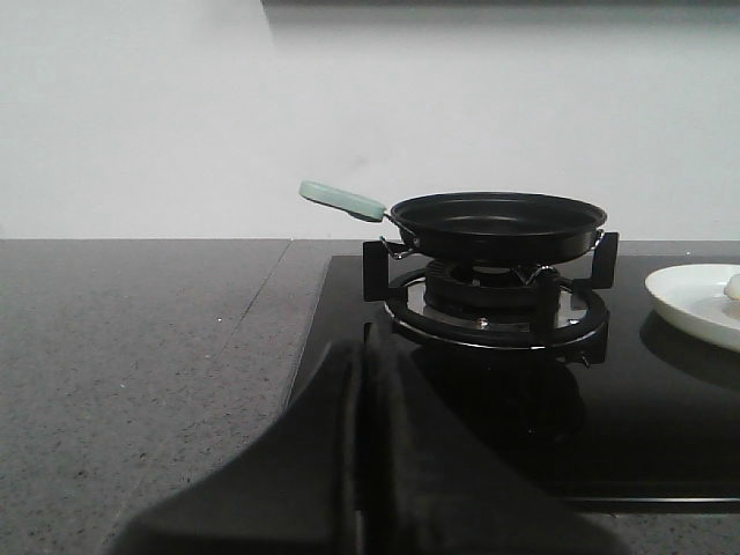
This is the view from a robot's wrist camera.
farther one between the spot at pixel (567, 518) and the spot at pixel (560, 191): The spot at pixel (560, 191).
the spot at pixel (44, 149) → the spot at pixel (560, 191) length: 65.3 cm.
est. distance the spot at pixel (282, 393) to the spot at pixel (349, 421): 27.3 cm.
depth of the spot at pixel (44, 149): 71.7 cm.
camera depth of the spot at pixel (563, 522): 5.9 cm.
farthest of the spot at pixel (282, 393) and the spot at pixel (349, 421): The spot at pixel (282, 393).
